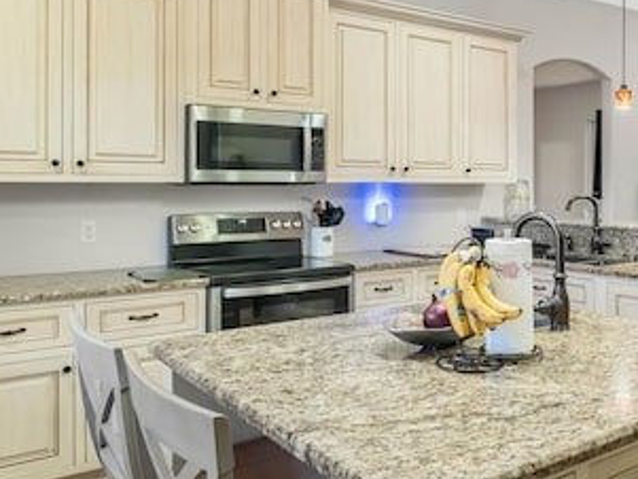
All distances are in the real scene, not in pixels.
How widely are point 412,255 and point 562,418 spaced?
2.88 meters

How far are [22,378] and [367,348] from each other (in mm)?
1712

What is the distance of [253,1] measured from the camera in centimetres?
347

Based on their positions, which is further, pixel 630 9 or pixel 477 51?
pixel 630 9

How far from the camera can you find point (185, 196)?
12.6ft

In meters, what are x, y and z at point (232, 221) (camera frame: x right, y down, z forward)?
(-0.45, -0.11, 3.90)

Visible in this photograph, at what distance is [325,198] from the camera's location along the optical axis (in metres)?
4.22

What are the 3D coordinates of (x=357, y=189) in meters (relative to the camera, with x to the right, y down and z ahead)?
(0.25, -0.32, 4.34)

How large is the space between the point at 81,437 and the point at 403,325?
180 cm

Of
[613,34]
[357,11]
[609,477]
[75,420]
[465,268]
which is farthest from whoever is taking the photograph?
[613,34]

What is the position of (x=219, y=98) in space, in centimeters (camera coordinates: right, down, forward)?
(-47, -70, 346)

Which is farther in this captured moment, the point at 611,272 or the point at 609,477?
the point at 611,272

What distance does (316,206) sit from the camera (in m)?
4.09

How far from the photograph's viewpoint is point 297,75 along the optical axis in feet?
11.9

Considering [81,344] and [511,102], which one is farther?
[511,102]

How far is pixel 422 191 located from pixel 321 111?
1.15 metres

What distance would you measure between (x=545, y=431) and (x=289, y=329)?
3.43 ft

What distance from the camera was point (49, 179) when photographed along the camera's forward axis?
3184 mm

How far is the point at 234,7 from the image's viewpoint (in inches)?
135

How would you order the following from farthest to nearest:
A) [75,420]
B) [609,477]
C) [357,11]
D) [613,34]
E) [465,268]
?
[613,34] > [357,11] > [75,420] > [465,268] > [609,477]

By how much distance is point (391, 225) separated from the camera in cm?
446

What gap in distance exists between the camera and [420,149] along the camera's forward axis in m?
4.18

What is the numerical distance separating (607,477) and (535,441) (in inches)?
6.9
